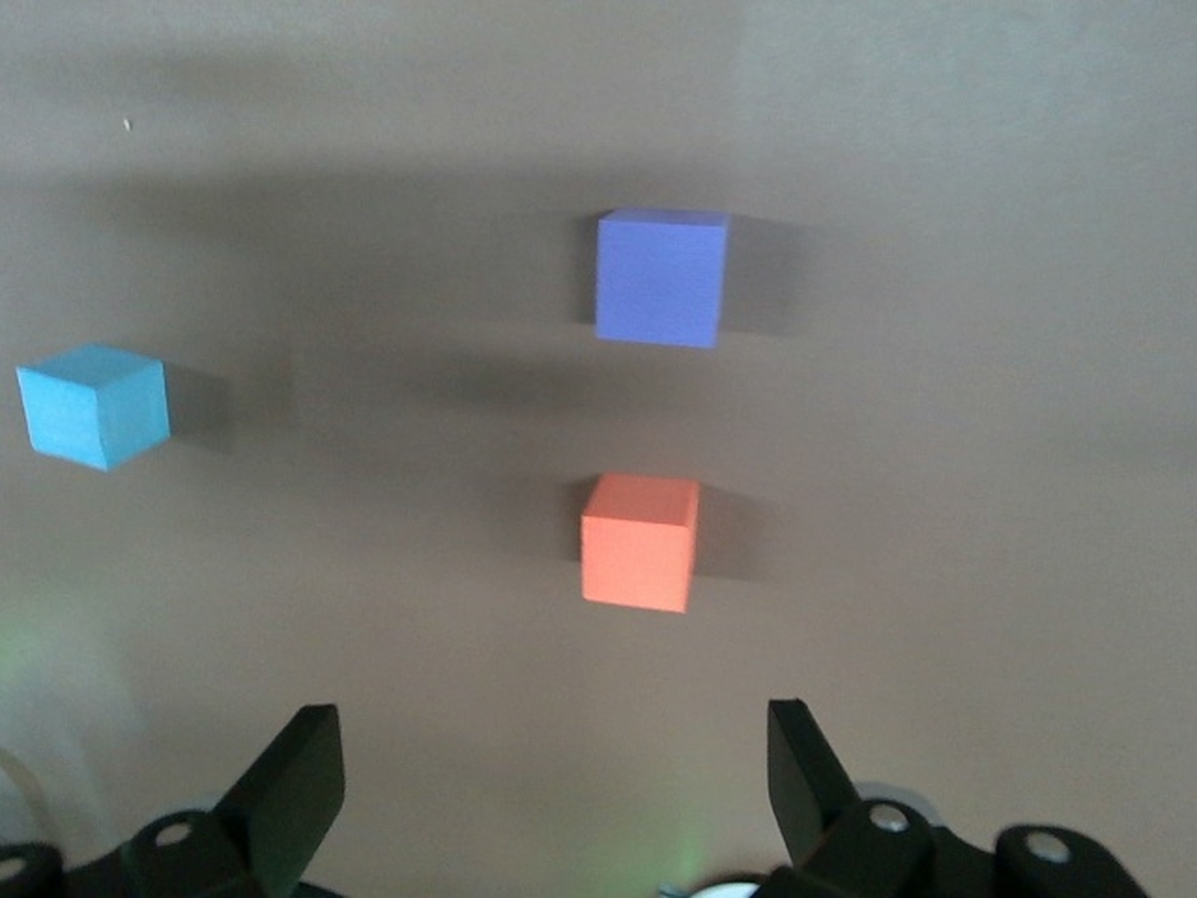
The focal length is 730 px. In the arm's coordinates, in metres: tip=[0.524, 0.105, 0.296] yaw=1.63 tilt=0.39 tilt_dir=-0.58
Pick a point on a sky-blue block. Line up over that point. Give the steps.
Sky-blue block: at (94, 401)
Going straight down, the gripper lands at: (697, 352)
Offset right in the image ≈ -0.379 m
Offset up in the image ≈ -0.037 m
Image right, in the arm's axes = (cos(yaw), sin(yaw)) = (cos(1.63), sin(1.63)) = (-0.059, 0.998)
Image up, in the arm's axes = (-sin(yaw), cos(yaw)) = (-0.998, -0.059)
Move = offset right × image right + offset up × image up = -0.379 × (-0.059, 0.998) + (-0.037) × (-0.998, -0.059) = (0.059, -0.376) m
Goal = tip + move = (0.524, 0.105) + (0.059, -0.376) = (0.583, -0.271) m
Length of the move = √(0.059² + (-0.376)²) = 0.381 m
Lined up before the move (within 0.02 m)? 0.381 ≥ 0.02, so no
